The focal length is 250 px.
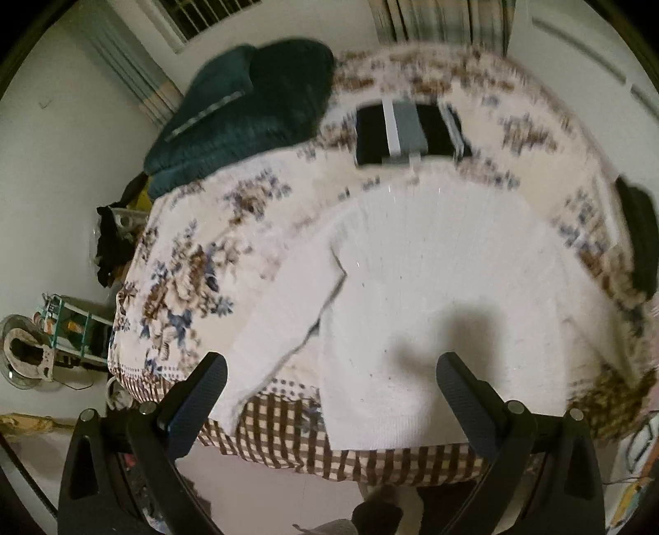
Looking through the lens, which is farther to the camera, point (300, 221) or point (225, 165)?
point (225, 165)

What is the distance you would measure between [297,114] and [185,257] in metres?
0.529

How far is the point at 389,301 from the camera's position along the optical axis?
1.403ft

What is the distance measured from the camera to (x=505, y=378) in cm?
31.2

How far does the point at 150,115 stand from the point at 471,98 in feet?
7.179

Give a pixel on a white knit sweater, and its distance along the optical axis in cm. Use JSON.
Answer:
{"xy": [433, 263], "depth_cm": 43.2}

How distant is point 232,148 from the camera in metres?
0.721

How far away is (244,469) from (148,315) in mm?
760

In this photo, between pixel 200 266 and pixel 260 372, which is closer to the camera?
pixel 260 372

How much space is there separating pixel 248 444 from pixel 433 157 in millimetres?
742

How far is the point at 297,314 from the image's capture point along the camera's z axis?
1.497ft

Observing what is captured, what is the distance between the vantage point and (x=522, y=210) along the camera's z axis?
41.4 cm

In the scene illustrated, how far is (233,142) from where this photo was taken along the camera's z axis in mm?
701

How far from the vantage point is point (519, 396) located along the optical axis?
291mm

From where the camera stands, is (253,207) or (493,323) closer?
(493,323)

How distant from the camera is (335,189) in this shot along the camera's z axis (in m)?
0.570

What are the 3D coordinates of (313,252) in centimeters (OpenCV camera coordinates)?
(-3.7, -5.1, 49.7)

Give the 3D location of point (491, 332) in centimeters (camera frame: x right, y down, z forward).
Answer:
(26.7, 9.1, 35.1)

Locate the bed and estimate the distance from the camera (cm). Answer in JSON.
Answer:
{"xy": [181, 263], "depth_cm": 63.4}
